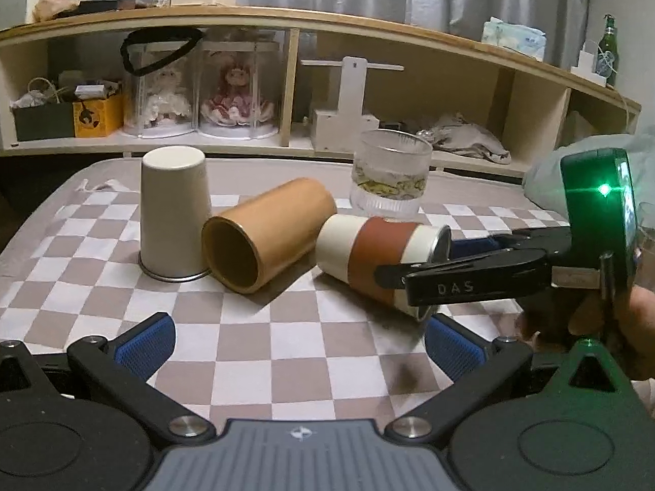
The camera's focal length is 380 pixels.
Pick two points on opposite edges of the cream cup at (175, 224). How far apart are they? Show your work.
Real span ≈ 12.4 cm
Edges: (175, 281), (176, 145)
Apparent span = sqrt((176 - 175)^2 + (281 - 145)^2) = 136 px
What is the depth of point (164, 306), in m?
0.303
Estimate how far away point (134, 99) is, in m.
0.770
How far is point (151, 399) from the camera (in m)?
0.068
